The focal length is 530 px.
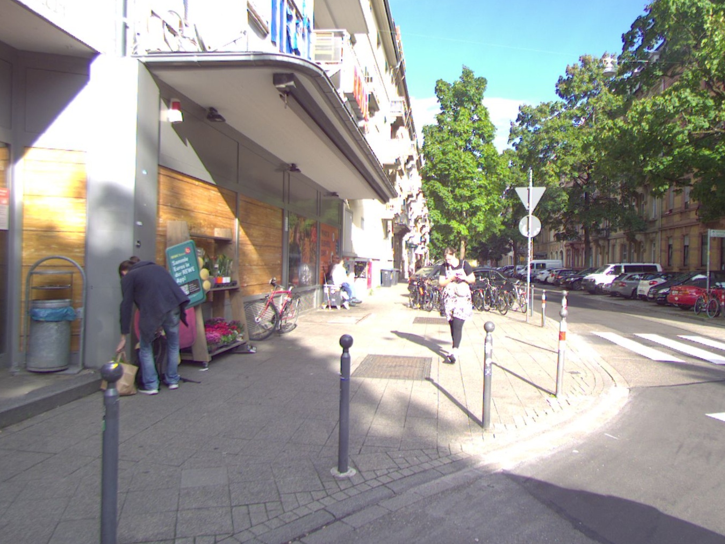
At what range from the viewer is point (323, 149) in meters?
10.8

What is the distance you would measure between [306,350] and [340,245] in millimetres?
10369

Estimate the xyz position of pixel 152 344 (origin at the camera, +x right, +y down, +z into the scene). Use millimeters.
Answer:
(-2165, 722, 5677)

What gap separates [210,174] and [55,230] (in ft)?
8.26

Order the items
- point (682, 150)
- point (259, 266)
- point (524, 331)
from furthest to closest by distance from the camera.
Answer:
point (682, 150) → point (524, 331) → point (259, 266)

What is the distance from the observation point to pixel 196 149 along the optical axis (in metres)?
7.63

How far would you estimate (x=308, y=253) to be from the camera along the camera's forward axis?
14110mm

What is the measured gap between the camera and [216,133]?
8324 mm

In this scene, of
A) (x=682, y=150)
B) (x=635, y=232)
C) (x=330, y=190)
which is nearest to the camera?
(x=330, y=190)

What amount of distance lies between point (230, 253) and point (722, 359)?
8.18 m

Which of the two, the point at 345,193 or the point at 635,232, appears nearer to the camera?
the point at 345,193

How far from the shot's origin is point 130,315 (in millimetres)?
5484

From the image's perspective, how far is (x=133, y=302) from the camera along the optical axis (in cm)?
557

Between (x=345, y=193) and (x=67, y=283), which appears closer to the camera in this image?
(x=67, y=283)

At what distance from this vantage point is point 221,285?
25.0ft

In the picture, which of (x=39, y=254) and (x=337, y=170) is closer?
(x=39, y=254)

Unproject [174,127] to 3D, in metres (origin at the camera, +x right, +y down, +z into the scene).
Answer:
(-2.42, -1.81, 7.03)

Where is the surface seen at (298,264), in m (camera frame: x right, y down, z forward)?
(-1.57, -0.17, 13.22)

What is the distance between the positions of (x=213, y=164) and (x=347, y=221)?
12.3 m

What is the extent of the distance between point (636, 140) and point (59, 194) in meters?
21.6

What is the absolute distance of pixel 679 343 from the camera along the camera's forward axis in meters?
10.5

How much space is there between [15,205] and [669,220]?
135ft

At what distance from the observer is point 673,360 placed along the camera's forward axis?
8.44m
